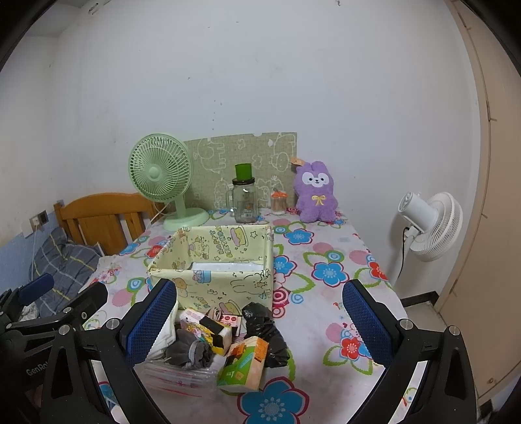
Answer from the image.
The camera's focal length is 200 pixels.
Q1. Drag the white floor fan horizontally toward the nearest side edge of the frame. Which of its sides is at the back, right or left?
A1. Left.

Q2. If this photo were mirrored left-to-right, would the white floor fan then appear to the left of the purple plush rabbit?
A2. Yes.

Q3. Would the white floor fan need a longer hook than the green-orange tissue pack to pull it in to the camera?
A3. Yes.

